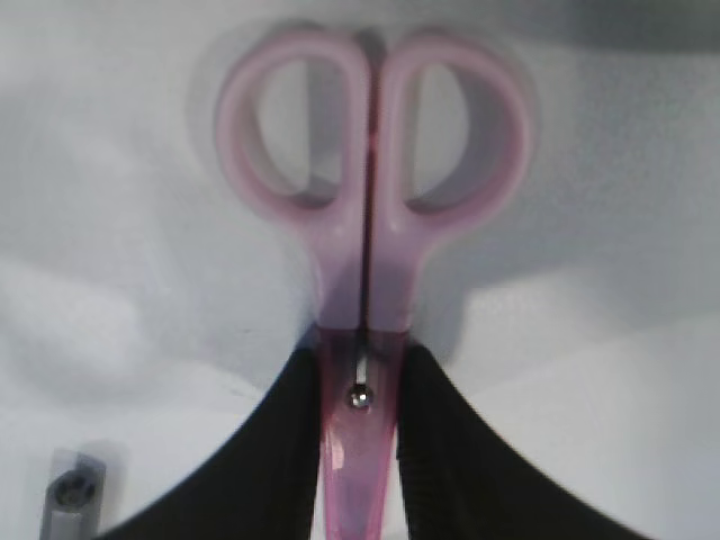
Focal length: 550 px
Determine whether the scissors at x=365, y=269 or pixel x=101, y=509 is closer to the camera. the scissors at x=365, y=269
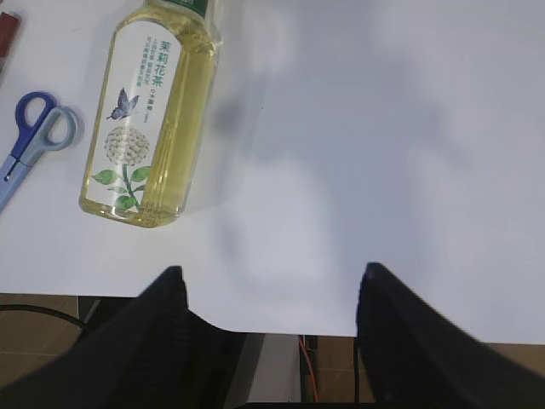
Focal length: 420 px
Determine whether the blue scissors at x=33, y=140 or pixel x=283, y=356 is closer to the camera. the blue scissors at x=33, y=140
